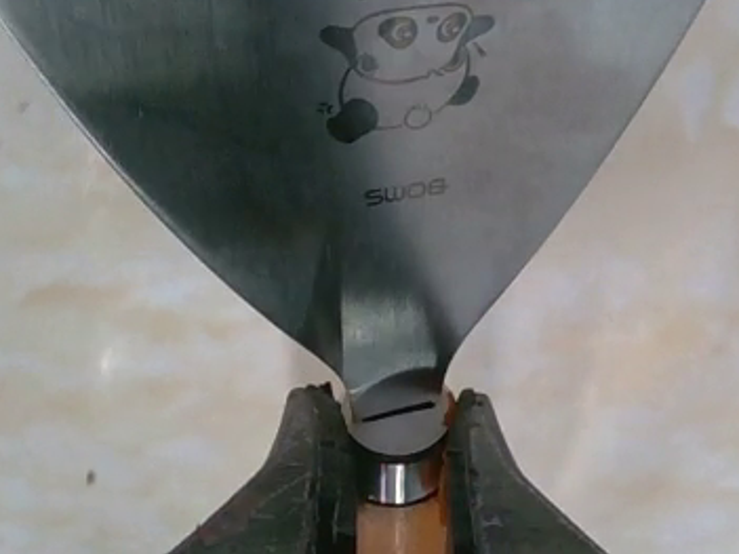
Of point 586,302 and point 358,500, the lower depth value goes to point 358,500.
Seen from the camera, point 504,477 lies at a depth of 10.1 cm.
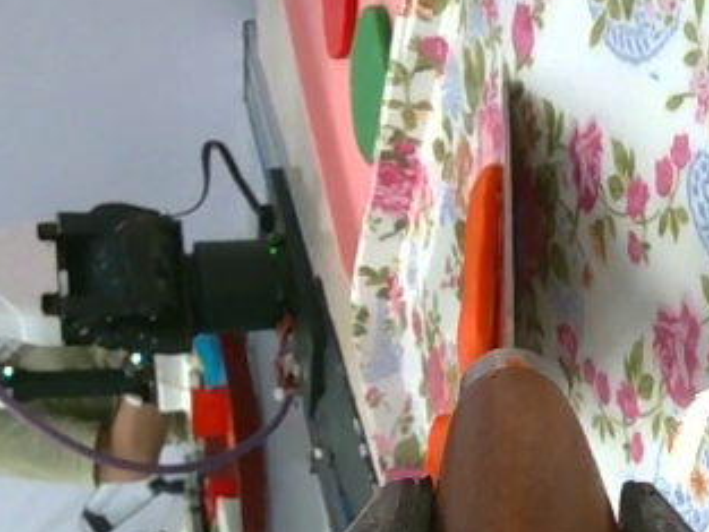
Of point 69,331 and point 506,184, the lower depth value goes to point 506,184.
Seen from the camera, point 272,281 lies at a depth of 67.4 cm.
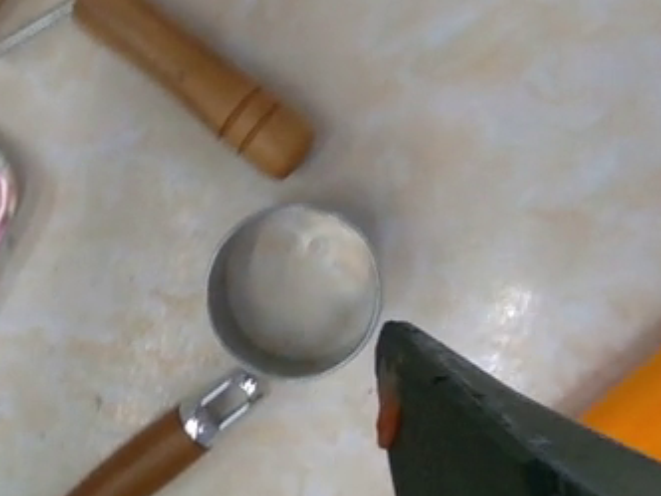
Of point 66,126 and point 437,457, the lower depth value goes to point 437,457.
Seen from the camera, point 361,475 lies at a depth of 37.9 cm.
